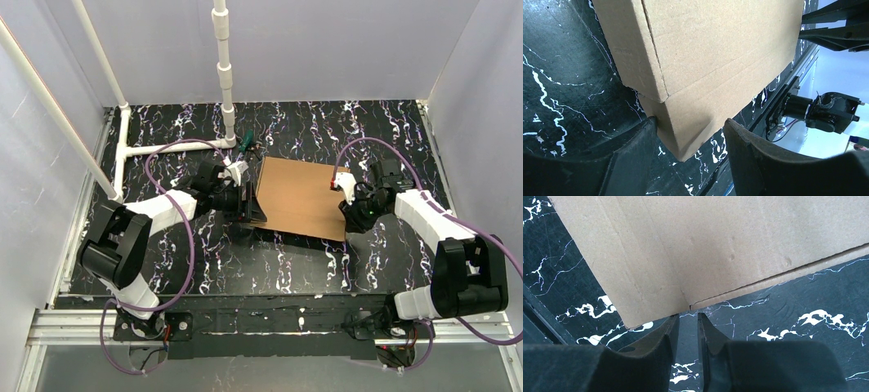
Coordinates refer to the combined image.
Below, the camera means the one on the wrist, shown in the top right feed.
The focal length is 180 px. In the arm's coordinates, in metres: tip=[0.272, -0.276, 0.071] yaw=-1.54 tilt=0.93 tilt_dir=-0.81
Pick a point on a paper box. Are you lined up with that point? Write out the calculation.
Paper box: pixel (706, 40)
Going straight down, the gripper lands at: (689, 120)
Gap right in the image ≈ 0.006 m
Gap up in the image ≈ 0.064 m
Image right, in the arm's axes = (cos(yaw), sin(yaw)) = (cos(-1.54), sin(-1.54)) = (0.031, -1.000)
Image up, in the arm's axes = (-sin(yaw), cos(yaw)) = (1.000, 0.031)
Move = gap right × image right + gap up × image up = 0.006 × (0.031, -1.000) + 0.064 × (1.000, 0.031) = (0.064, -0.004) m
New position = tip + move = (0.272, -0.276) + (0.064, -0.004) = (0.336, -0.280) m
Distance to move = √(0.064² + (-0.004)²) = 0.064 m
Lined up (within 0.02 m)? 0.064 ≥ 0.02, so no
